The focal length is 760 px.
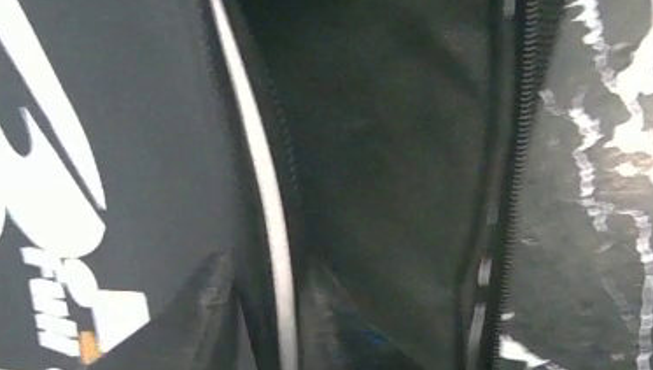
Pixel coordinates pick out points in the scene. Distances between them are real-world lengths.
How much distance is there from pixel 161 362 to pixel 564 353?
17.4cm

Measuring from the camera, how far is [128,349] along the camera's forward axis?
0.095 meters

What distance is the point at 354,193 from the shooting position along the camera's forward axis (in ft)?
0.743

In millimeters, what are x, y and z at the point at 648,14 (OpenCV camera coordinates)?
(84, -45, 204)

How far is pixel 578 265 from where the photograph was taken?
0.227 metres

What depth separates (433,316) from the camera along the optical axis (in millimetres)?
231

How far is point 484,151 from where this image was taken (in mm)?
219

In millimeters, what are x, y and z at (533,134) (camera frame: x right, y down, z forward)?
(58, -14, 219)

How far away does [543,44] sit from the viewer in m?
0.212

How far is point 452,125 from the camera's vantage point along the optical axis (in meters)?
0.218

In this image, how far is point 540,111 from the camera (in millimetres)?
217

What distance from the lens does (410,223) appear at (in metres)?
0.226

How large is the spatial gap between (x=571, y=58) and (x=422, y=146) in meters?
0.047

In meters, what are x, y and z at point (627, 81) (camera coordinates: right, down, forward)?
(0.081, -0.028, 0.210)
